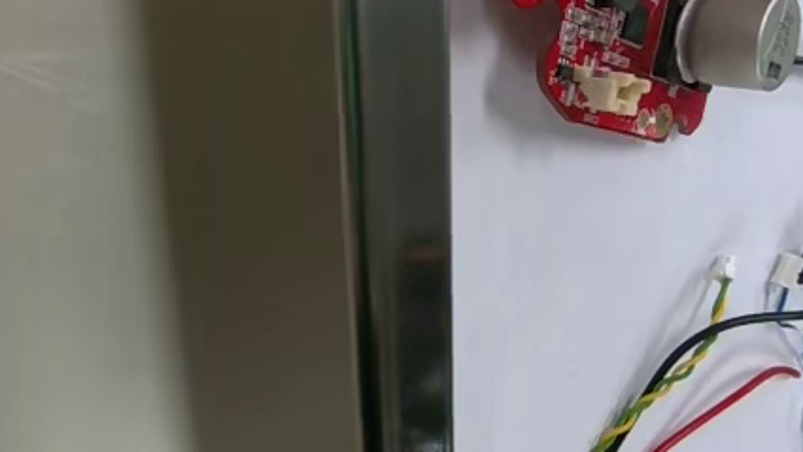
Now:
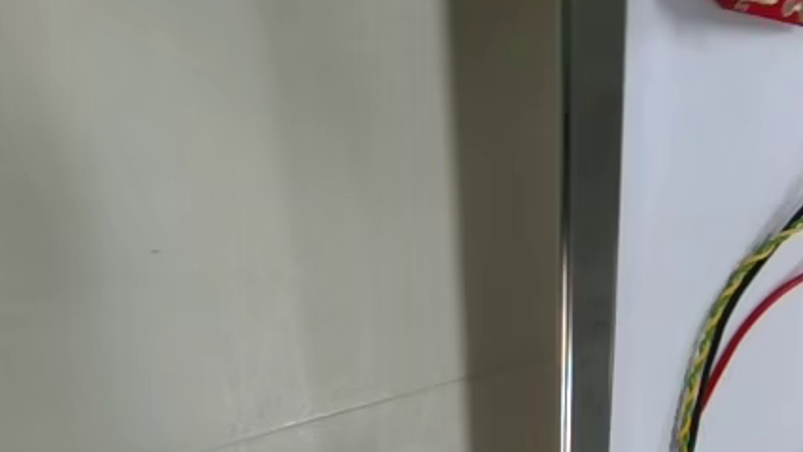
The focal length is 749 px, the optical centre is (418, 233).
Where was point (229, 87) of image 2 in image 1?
out of view
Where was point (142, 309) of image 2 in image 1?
out of view
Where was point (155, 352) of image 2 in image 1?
out of view
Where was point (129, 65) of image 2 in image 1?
out of view
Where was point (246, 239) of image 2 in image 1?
out of view
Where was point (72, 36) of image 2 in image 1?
out of view
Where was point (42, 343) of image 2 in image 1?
out of view
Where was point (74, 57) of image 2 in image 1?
out of view
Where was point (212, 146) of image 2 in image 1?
out of view
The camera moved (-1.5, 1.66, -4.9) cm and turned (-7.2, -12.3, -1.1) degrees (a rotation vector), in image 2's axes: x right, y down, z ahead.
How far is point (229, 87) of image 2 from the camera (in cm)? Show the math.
In image 1: out of view, so can't triangulate
Estimated depth ~ 13.2 cm
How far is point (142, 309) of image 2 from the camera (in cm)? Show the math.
In image 1: out of view, so can't triangulate
Estimated depth ~ 14.0 cm
